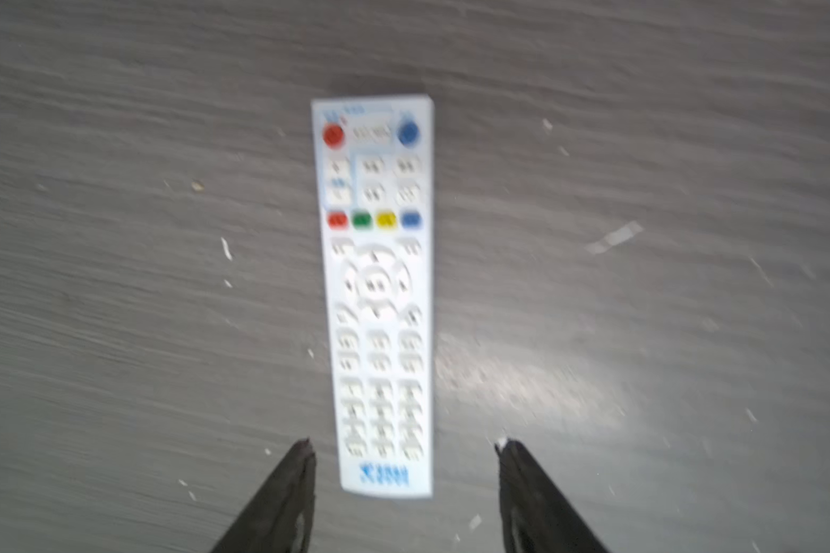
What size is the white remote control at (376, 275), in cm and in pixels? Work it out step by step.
Physical size: about 18.2 cm
Endpoints: (372, 97), (382, 496)
Size in the image = sqrt((382 - 372)^2 + (496 - 97)^2) = 399 px
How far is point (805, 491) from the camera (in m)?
0.186
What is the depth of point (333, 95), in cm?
15.6
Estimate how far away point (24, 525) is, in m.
0.259
